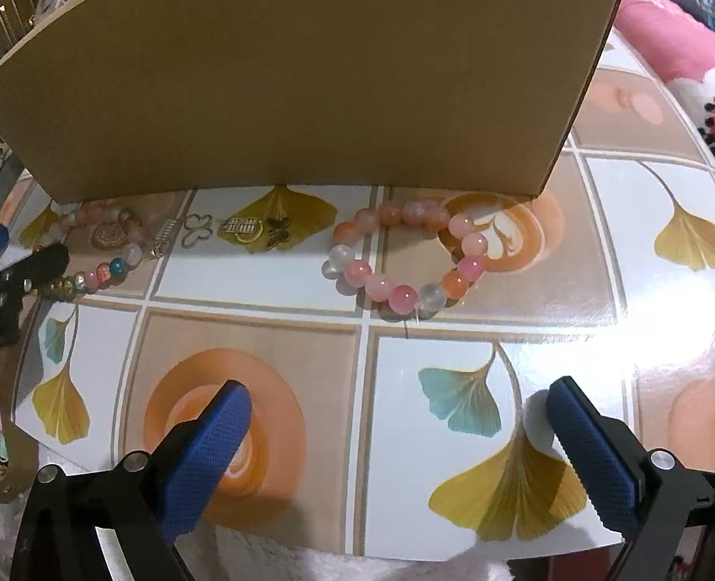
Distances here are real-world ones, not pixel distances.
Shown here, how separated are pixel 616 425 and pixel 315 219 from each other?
0.131 m

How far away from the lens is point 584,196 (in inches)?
5.46

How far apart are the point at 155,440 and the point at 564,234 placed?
183 mm

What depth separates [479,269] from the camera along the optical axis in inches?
4.85

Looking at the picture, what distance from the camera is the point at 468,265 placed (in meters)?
0.124

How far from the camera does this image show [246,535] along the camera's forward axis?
0.323ft

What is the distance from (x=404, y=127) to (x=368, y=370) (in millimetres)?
86

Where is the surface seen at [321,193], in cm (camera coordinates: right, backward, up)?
(-1.6, -15.4, 4.2)

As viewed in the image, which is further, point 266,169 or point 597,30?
point 266,169

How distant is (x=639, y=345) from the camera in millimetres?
105

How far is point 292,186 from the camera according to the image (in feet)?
0.519

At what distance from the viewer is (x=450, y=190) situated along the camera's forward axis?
0.147 meters

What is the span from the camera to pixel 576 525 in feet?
0.275

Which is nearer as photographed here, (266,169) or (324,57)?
(324,57)

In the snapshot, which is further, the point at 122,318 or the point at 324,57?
the point at 122,318

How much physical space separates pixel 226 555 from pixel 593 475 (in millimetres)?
118

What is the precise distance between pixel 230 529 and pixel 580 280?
0.159m

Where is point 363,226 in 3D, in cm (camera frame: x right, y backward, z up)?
(0.2, -14.2, 2.5)

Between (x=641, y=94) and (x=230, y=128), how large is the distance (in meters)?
0.253

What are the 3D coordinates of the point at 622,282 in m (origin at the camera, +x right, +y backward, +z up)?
(0.106, -0.117, 0.003)

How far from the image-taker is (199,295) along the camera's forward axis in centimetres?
13.9
